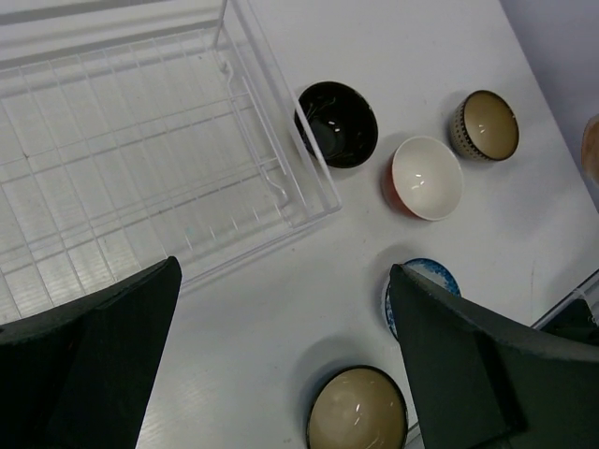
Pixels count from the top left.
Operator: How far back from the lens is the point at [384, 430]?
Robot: 418 mm
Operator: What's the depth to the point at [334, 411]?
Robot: 438 mm
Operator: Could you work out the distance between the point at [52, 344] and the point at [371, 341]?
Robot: 452 mm
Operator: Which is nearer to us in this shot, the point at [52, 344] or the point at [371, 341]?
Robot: the point at [52, 344]
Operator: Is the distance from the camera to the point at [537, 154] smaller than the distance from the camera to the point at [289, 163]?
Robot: nope
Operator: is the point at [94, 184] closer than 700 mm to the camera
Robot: yep
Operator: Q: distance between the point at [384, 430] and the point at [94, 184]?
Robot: 426 mm
